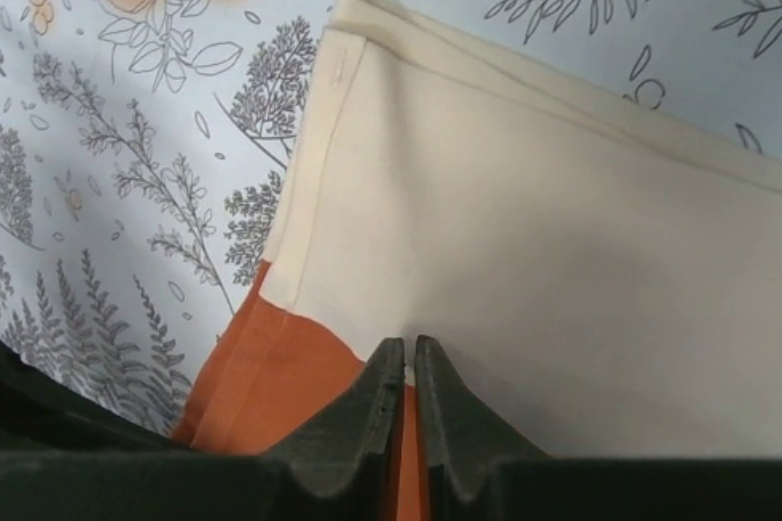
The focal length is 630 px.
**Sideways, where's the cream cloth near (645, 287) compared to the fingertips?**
5.1 centimetres right.

